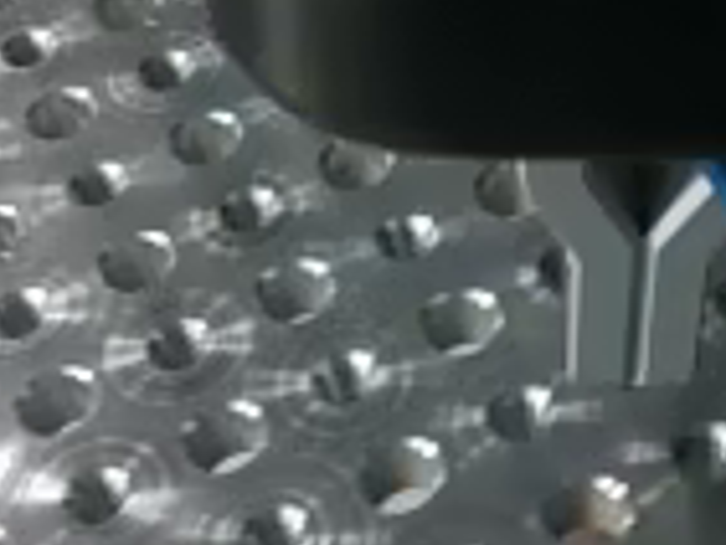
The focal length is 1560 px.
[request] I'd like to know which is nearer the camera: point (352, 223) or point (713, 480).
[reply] point (713, 480)
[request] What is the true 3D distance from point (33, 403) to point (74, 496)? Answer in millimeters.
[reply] 14 mm
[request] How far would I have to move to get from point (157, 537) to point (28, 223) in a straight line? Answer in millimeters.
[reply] 49 mm
